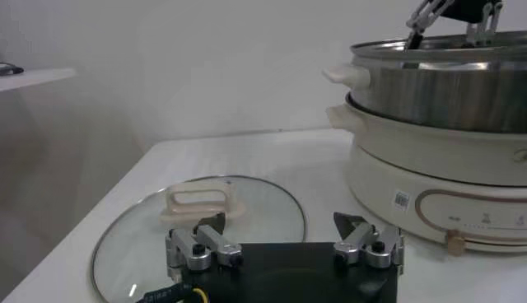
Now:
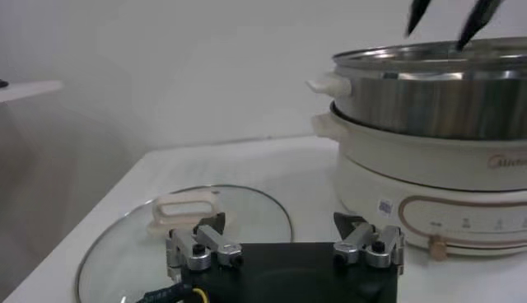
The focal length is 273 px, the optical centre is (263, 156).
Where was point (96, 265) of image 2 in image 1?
[110, 251]
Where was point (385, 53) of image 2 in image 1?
[403, 45]
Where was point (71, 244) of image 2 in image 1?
[85, 229]
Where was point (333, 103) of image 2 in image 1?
[349, 94]
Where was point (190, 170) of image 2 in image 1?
[201, 160]
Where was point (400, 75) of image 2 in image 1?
[421, 65]
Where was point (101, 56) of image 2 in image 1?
[114, 45]
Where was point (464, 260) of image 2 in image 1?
[481, 256]
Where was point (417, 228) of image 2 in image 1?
[434, 222]
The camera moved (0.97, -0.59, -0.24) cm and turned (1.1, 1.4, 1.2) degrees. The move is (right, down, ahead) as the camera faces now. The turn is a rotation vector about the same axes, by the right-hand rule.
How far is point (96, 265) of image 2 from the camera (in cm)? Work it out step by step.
Same point in image 1: (110, 251)
Lens distortion: small
With the camera's turn undone = (110, 251) rotated by (-1.1, -1.4, -1.2) degrees = (102, 262)
Parallax in x = 102 − 96 = 6 px, too small to triangulate
Depth by eye ≈ 35.3 cm
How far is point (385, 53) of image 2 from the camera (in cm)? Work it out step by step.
Same point in image 1: (403, 45)
Lens distortion: small
With the camera's turn undone = (403, 45) rotated by (-1.1, -1.4, -1.2) degrees = (391, 50)
Parallax in x = 391 − 385 = 6 px, too small to triangulate
Depth by eye ≈ 45.1 cm
